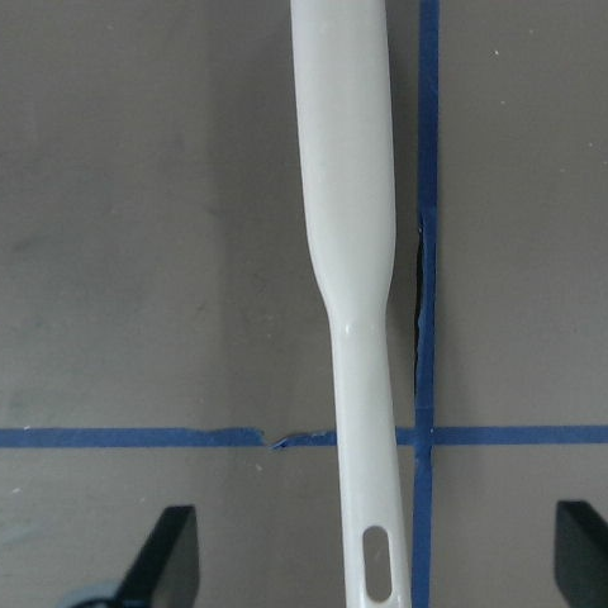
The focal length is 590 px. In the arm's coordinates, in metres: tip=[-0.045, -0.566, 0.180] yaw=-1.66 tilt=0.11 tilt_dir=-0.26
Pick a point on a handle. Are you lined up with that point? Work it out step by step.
Handle: at (340, 34)
Where the gripper would land: (353, 438)
Offset right in the picture ≈ -0.004 m
Offset up in the picture ≈ 0.177 m
Picture right, in the arm's axes = (cos(yaw), sin(yaw)) = (cos(-1.66), sin(-1.66)) = (-0.089, -0.996)
Picture up, in the arm's axes = (-sin(yaw), cos(yaw)) = (0.996, -0.089)
Move = offset right · picture right + offset up · picture up = -0.004 · (-0.089, -0.996) + 0.177 · (0.996, -0.089) = (0.177, -0.012) m
New position = tip + move = (-0.045, -0.566) + (0.177, -0.012) = (0.132, -0.578) m
Length of the move = √(0.177² + (-0.012)²) = 0.177 m
Lined up (within 0.02 m)? 0.177 ≥ 0.02, so no
